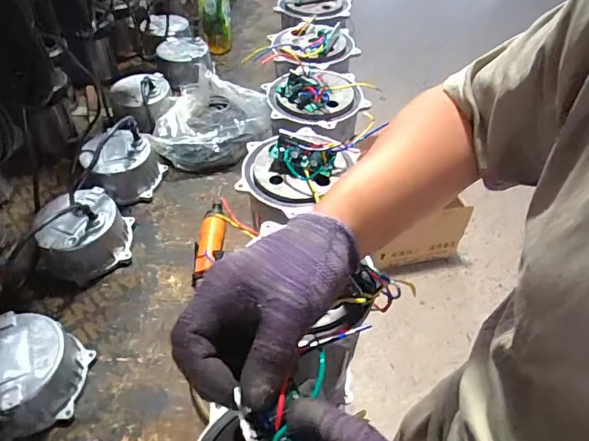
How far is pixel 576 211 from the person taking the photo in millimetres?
260

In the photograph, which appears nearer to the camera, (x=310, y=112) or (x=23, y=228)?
(x=310, y=112)

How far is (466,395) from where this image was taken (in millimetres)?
413

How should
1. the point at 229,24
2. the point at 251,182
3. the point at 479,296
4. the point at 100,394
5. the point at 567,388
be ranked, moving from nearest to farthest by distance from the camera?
the point at 567,388
the point at 251,182
the point at 100,394
the point at 229,24
the point at 479,296

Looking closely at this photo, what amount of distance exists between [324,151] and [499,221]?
1.557 metres

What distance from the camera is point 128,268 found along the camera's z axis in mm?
772

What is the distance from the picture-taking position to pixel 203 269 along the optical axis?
0.736 metres

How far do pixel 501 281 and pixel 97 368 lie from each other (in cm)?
165.5

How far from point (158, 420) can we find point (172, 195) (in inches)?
17.43

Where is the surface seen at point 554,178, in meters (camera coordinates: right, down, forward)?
(0.182, -0.029, 0.311)

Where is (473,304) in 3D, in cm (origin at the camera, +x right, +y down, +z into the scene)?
(70.8, 33.2, 175.9)

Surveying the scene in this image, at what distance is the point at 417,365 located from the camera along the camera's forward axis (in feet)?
4.975

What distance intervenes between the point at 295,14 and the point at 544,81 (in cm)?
70.8

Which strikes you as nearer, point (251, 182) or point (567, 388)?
point (567, 388)

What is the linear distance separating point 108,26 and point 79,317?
77.9 centimetres

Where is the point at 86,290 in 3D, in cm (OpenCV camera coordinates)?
(-35.0, 11.8, 74.4)

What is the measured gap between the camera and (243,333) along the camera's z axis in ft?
1.038

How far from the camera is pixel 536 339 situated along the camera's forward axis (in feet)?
0.947

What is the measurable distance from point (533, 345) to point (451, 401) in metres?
0.323

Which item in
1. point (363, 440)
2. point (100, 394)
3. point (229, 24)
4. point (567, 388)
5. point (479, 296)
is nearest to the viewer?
point (363, 440)

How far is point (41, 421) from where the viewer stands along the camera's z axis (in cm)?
58.3

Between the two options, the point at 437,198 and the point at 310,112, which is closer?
the point at 437,198

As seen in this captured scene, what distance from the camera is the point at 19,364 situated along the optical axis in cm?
56.8
